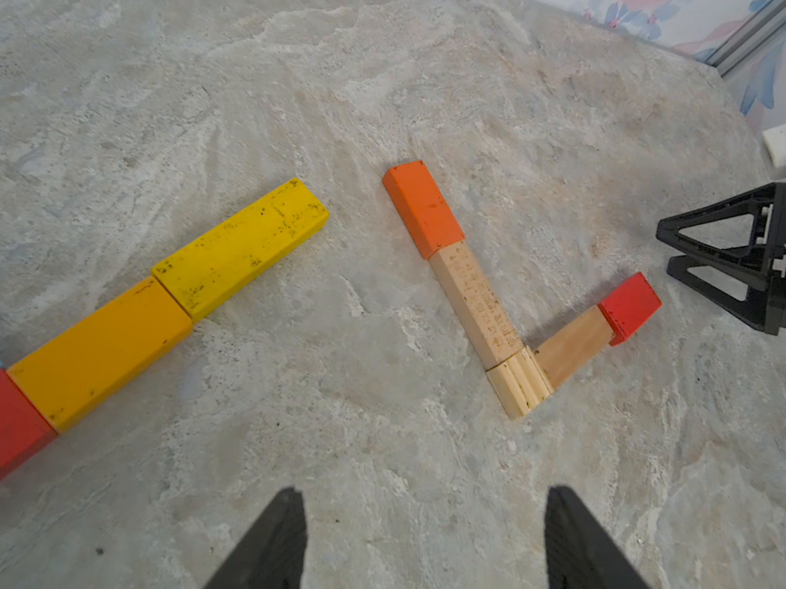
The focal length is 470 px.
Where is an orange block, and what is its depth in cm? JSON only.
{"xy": [435, 229], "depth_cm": 30.1}
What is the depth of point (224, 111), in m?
0.29
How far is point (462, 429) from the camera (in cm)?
26.5
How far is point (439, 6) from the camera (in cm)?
43.9
